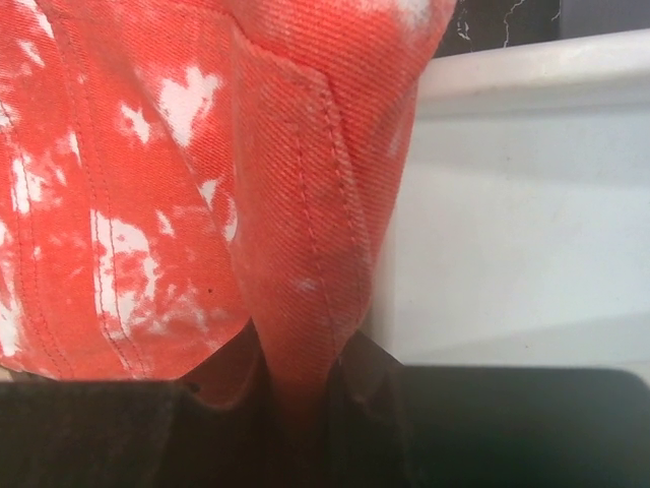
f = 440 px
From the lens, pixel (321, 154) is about 7.3 centimeters away.
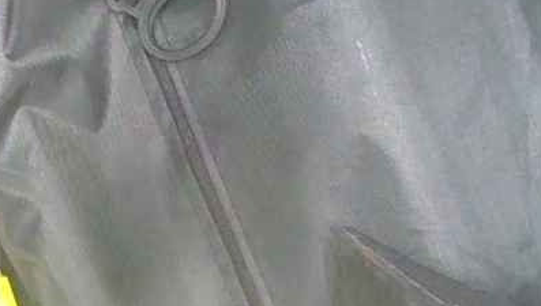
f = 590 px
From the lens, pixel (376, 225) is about 23.1 centimeters away.
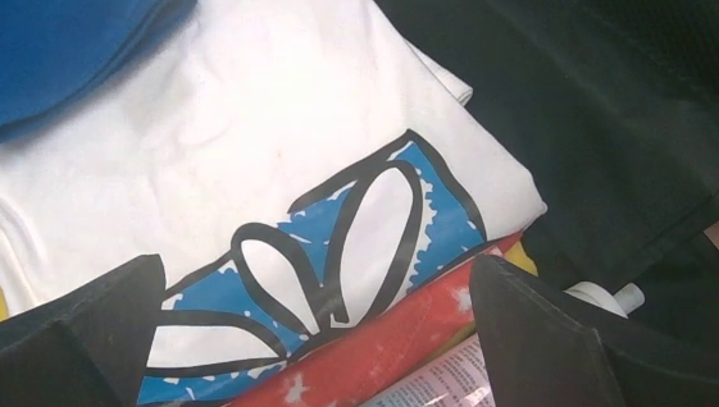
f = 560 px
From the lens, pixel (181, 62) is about 29.0 centimeters away.
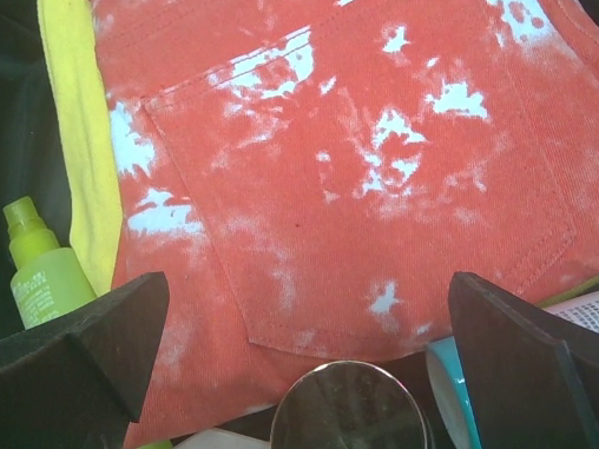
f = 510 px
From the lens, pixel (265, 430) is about 20.3 centimeters away.
